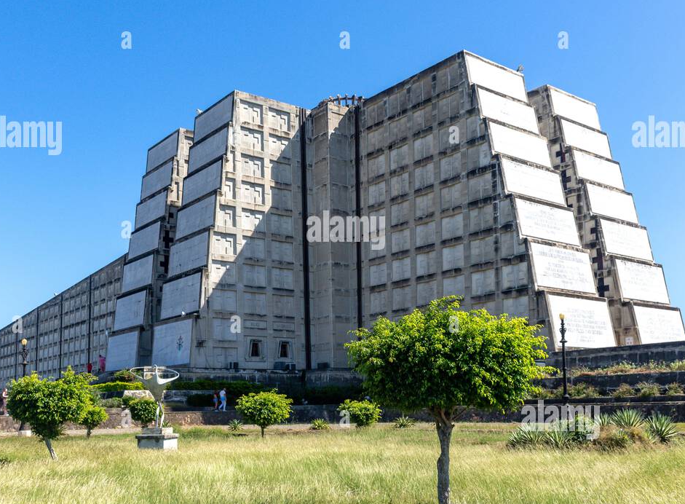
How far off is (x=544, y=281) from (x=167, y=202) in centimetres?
3857

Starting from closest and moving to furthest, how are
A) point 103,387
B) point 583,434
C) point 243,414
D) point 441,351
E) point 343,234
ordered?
point 441,351 < point 583,434 < point 243,414 < point 103,387 < point 343,234

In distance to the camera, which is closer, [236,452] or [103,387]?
[236,452]

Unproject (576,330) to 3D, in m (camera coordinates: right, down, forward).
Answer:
(16.68, 5.58, 52.40)

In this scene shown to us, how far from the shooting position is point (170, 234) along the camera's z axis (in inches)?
2844

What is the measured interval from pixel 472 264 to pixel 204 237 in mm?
23029

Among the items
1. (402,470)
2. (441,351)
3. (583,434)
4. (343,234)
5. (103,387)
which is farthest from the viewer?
(343,234)

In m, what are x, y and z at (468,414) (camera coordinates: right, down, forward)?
(7.01, 9.01, 40.79)

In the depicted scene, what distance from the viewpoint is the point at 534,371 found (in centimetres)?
1339

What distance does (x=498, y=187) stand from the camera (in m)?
56.2

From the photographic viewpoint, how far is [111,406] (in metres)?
43.4

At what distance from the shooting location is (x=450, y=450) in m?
24.5

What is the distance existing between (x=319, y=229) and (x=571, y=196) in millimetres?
23121

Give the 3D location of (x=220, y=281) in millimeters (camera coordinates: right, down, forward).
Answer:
(-10411, 2508, 62701)

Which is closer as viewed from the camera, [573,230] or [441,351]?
[441,351]

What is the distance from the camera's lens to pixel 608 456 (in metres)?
20.5

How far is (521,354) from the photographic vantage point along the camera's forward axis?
13.2 m

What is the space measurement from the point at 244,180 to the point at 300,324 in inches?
550

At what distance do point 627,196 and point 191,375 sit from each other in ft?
144

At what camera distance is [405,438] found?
31.7 metres

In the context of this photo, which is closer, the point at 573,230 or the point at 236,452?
the point at 236,452

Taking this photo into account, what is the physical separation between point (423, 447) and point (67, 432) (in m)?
21.3

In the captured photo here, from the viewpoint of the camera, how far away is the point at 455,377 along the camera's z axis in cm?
1295
